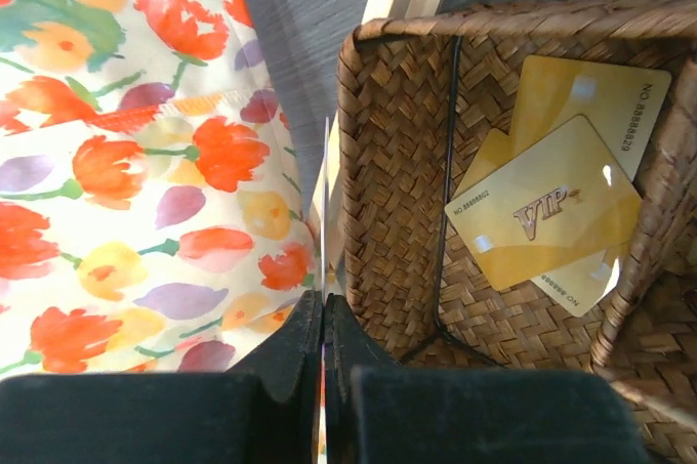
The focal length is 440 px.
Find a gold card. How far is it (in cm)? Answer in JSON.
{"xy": [547, 212], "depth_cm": 20.1}
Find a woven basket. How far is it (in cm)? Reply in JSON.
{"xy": [695, 140], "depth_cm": 10.3}
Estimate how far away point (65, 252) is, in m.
0.198
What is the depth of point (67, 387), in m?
0.034
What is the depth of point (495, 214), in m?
0.222
